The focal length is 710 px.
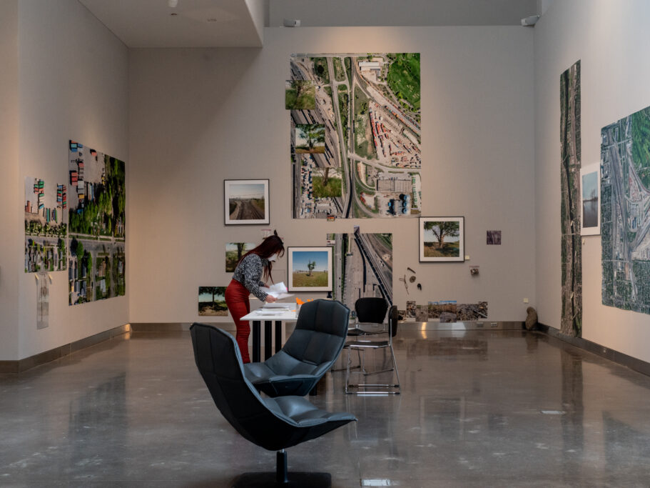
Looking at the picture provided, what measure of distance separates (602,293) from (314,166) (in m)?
5.25

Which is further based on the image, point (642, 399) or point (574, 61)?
point (574, 61)

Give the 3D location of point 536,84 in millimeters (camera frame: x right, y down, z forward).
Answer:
(3591, -2697, 11957)

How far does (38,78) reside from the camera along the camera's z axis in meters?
8.51

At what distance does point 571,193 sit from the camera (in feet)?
33.2

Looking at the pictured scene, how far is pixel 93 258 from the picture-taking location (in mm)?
10401

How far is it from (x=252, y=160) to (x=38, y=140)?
4268 mm

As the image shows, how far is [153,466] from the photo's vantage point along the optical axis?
443 centimetres

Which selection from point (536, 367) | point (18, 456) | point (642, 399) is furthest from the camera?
point (536, 367)

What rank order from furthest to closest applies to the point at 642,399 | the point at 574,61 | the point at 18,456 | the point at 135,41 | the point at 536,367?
the point at 135,41 → the point at 574,61 → the point at 536,367 → the point at 642,399 → the point at 18,456

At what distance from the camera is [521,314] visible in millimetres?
11985

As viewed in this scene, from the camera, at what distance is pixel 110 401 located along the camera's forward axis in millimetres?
6455

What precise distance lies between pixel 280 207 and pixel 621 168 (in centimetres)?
570

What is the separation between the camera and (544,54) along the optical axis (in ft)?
38.0

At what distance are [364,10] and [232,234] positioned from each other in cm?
487

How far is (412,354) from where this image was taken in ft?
30.6

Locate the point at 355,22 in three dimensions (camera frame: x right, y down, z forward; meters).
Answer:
(0.57, -4.11, 13.17)

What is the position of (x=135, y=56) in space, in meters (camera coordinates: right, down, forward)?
(-3.27, -3.25, 12.33)

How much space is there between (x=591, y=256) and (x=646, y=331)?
1.84m

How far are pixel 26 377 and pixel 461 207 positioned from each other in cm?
736

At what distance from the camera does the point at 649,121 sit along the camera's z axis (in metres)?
7.53

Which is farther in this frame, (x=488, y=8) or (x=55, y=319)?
(x=488, y=8)

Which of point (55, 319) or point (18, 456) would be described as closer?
point (18, 456)
